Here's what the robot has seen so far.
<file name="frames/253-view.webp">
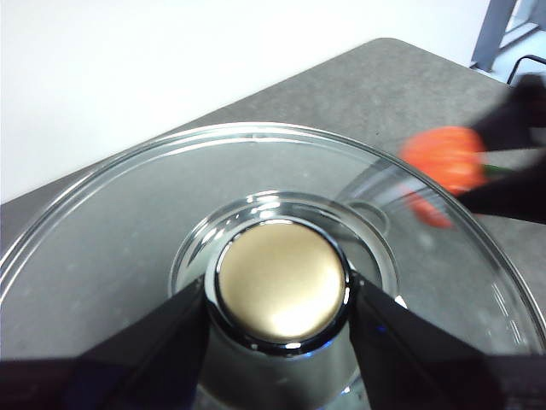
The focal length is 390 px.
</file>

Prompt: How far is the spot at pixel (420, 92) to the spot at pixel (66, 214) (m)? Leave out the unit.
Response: 0.865

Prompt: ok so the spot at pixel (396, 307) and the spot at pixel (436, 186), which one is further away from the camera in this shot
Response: spot at pixel (436, 186)

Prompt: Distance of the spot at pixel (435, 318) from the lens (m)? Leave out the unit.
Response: 0.474

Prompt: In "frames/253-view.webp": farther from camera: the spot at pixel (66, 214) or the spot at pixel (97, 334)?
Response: spot at pixel (97, 334)

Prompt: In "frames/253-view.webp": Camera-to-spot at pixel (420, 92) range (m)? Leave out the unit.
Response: 0.897

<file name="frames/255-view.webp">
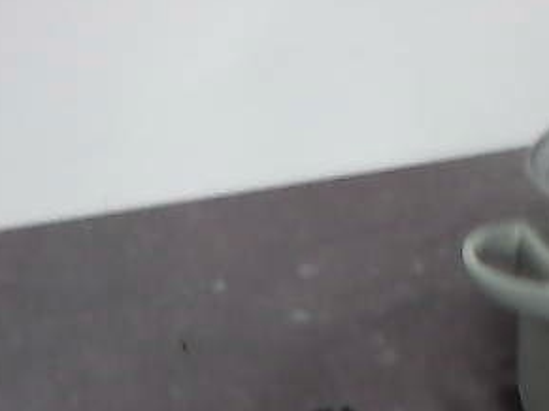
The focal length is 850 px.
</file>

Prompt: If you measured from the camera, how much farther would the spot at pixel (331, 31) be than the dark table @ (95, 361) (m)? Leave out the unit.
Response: 0.250

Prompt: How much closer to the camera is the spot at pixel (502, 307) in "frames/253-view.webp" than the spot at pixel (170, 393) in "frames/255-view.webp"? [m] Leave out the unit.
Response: 0.319

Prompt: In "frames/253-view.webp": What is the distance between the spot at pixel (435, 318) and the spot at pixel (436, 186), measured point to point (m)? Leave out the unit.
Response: 0.314

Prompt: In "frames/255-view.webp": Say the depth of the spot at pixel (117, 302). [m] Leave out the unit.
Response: 0.616

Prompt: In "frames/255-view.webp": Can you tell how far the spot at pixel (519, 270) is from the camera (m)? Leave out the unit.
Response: 0.351

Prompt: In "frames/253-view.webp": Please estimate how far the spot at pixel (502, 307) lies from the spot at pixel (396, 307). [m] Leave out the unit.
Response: 0.102

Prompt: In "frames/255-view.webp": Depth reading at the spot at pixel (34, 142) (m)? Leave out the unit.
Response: 0.777

